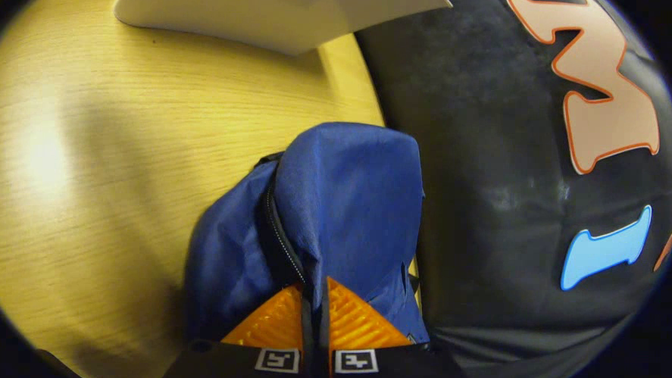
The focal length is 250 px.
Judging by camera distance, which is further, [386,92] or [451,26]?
[386,92]

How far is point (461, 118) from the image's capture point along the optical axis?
1.236ft

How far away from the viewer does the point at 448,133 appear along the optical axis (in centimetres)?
40.2

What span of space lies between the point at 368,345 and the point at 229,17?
0.850 feet

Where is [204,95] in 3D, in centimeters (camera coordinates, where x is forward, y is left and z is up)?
(15.9, 10.4, 8.4)

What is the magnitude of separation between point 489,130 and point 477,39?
0.190m

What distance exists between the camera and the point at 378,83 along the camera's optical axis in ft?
1.513

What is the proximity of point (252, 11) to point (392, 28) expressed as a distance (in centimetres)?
37.2

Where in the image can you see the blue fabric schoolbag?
(344, 205)

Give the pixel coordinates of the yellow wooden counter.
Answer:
(86,153)

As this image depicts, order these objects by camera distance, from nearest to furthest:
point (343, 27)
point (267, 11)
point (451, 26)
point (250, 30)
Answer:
point (267, 11), point (250, 30), point (343, 27), point (451, 26)

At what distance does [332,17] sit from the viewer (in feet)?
0.582

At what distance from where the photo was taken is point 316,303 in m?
0.106

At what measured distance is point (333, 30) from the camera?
208 mm

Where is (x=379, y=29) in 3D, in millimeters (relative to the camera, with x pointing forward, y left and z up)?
(402, -100, 381)

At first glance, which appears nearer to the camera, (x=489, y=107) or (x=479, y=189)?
(x=489, y=107)

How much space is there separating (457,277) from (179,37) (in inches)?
25.15

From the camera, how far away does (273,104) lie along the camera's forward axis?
0.740 feet

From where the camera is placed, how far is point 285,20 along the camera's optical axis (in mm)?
169
